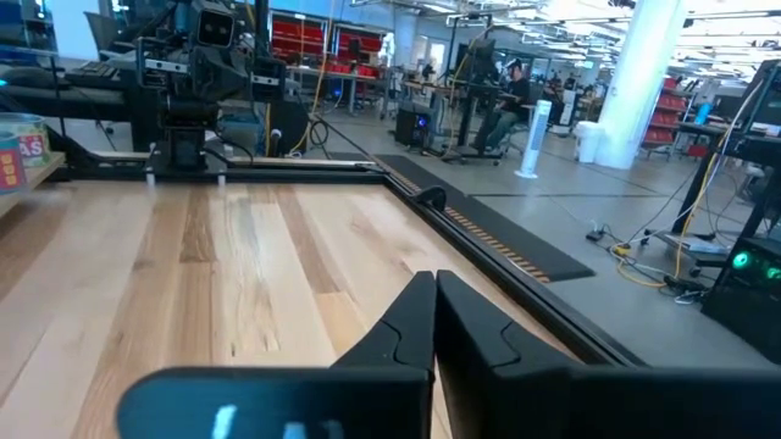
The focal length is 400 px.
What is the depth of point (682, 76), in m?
4.807
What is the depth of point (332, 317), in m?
0.386
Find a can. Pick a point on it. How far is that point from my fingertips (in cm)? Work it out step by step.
Where the fingertips would meet: pixel (432, 290), depth ≈ 10.9 cm
Can: pixel (12, 165), depth ≈ 43.1 cm
Forward = object depth - fingertip depth = 43.1 - 10.9 = 32.2 cm
Right of the fingertips ≈ -42.9 cm
Down from the fingertips ≈ -8.2 cm
Straight-line distance = √(forward² + right² + down²) = √(32.2² + (-42.9)² + (-8.2)²) = 54.3 cm
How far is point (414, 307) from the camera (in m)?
0.079
